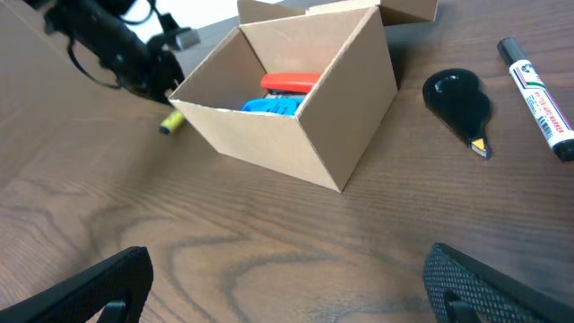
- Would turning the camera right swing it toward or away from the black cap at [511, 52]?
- toward
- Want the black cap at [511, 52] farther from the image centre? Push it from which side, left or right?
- left
